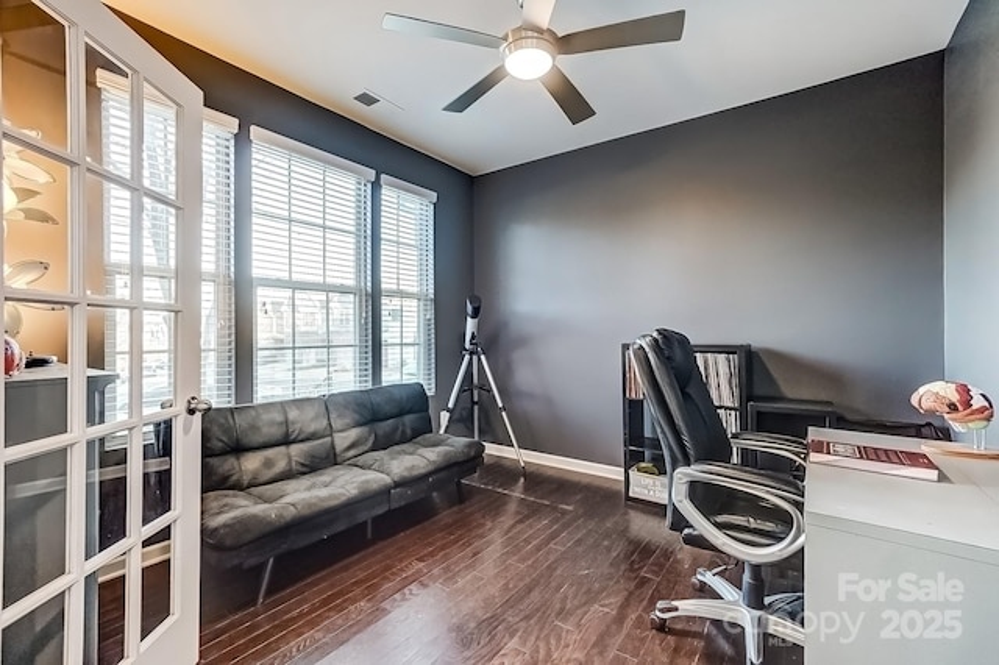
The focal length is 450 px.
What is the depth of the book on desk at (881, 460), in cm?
136.3
